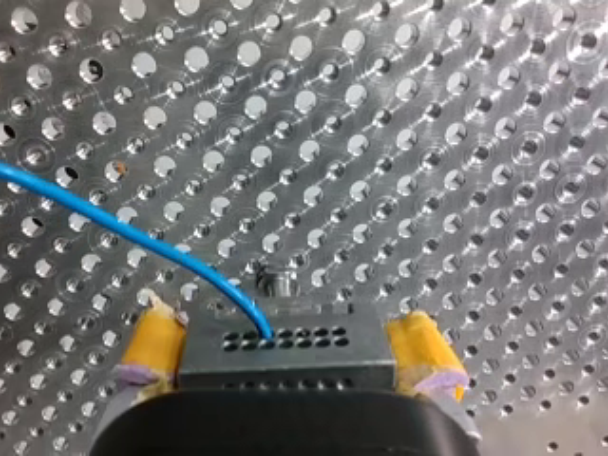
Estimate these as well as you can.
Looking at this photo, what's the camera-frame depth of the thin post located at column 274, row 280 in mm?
roughly 246 mm
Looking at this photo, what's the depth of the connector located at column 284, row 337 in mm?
roughly 125 mm
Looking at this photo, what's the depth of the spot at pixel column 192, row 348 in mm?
roughly 121 mm
